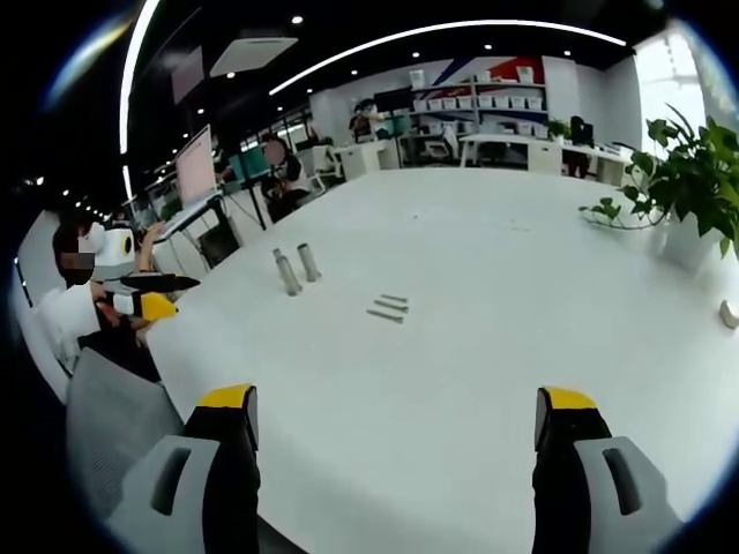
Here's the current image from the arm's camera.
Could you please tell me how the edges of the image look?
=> Dark, with fisheye distortion
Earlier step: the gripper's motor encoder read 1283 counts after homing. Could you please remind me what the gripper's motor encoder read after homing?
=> 1283 counts
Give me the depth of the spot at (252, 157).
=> 156.0cm.
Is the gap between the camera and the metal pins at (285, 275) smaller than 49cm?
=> Yes.
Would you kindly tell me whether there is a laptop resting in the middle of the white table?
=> No, there is no laptop in the middle of the white table.
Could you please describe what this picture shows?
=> A wide-angle view of an office shows a white table with several small metal parts on it, a leafy potted plant at the right, two gripper jaws in the foreground, and people, desks and shelves in the background.
